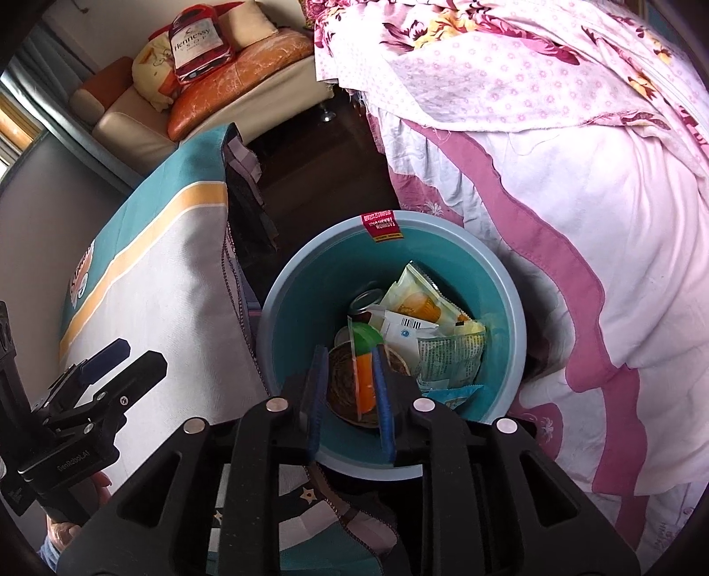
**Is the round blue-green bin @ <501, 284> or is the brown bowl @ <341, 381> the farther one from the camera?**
the brown bowl

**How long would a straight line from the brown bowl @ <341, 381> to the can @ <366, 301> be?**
0.105 meters

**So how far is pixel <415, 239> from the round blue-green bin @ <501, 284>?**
0.099 meters

